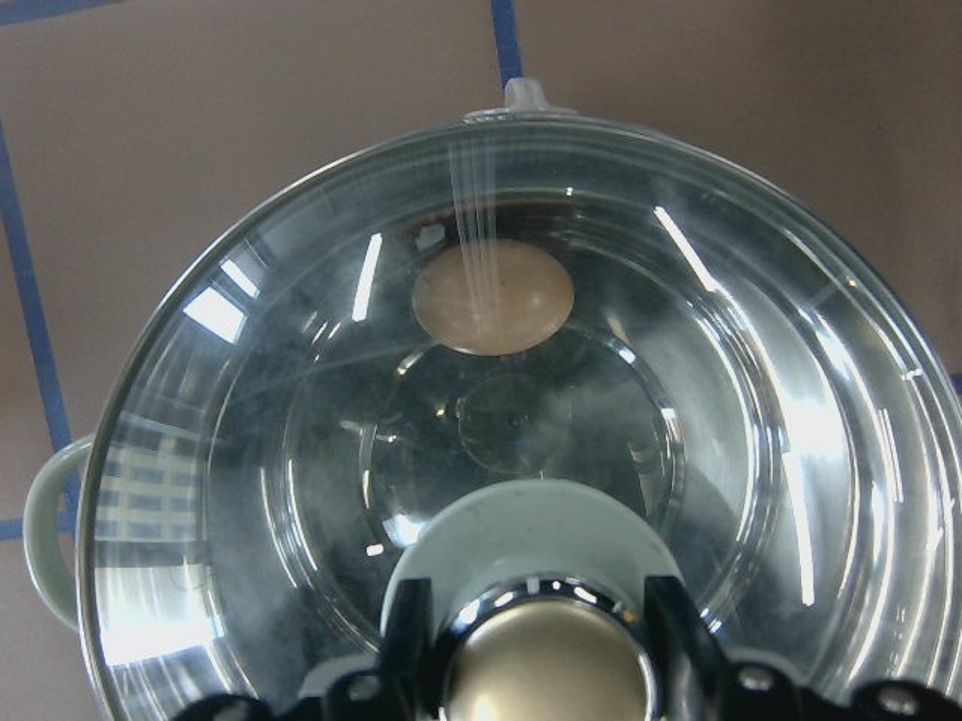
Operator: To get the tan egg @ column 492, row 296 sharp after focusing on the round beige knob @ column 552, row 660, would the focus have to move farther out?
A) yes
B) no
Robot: A)
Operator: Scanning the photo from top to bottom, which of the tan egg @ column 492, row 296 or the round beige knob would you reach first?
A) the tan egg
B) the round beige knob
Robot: A)
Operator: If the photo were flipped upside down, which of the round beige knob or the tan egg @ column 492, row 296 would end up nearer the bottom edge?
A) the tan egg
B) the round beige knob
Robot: A)
